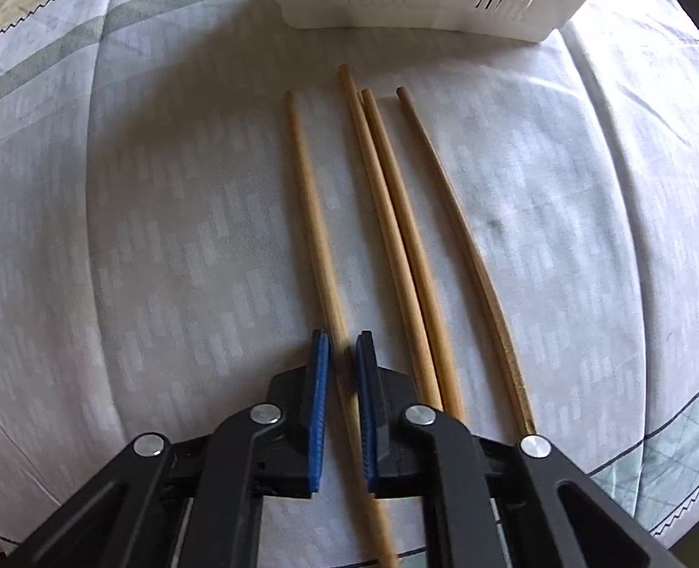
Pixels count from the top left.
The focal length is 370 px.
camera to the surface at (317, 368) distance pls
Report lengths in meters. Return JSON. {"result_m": 0.103}
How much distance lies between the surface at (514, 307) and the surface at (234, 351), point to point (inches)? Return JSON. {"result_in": 4.2}
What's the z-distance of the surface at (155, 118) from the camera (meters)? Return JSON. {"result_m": 0.132}
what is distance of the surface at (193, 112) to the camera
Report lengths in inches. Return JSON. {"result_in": 5.2}
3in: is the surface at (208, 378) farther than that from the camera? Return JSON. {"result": true}
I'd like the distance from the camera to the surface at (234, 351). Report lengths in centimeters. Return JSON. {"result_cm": 13.1}
